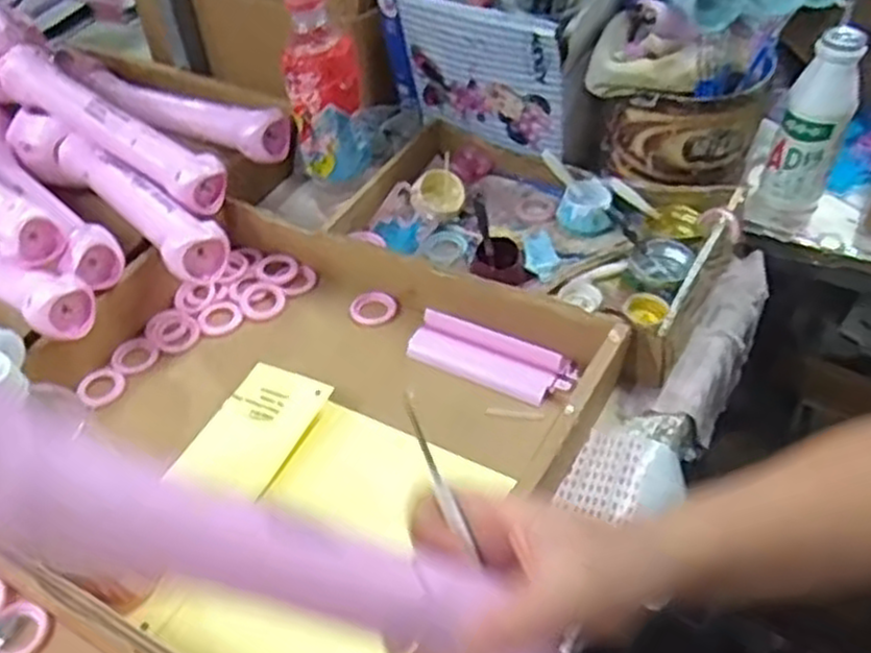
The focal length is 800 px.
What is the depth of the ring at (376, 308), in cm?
65.6
